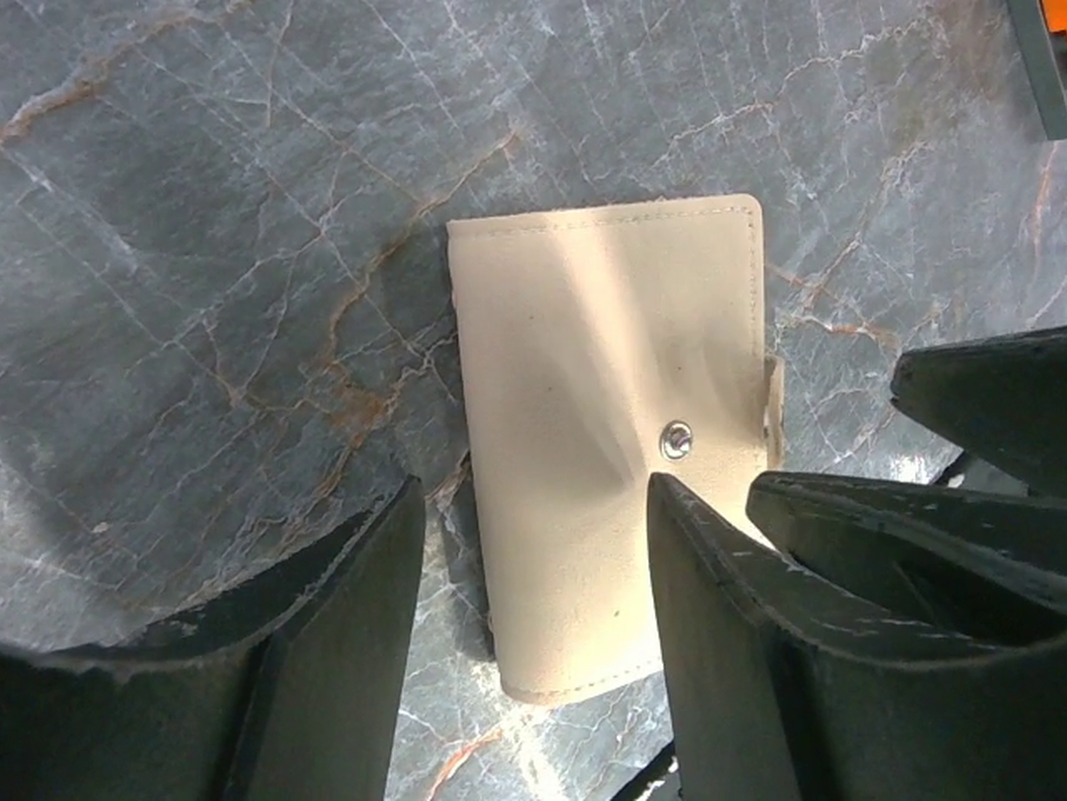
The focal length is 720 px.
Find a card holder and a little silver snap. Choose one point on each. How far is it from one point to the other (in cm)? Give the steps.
Card holder: at (624, 382), depth ≈ 15.0 cm
Little silver snap: at (677, 434), depth ≈ 15.9 cm
Offset in the image plane ≈ 1.7 cm
Depth offset = 15.9 - 15.0 = 0.9 cm
Total distance = √(offset in the image plane² + depth offset²) = √(1.7² + 0.9²) = 1.9 cm
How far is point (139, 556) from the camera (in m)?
0.125
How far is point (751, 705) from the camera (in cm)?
7.4
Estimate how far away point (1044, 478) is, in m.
0.138
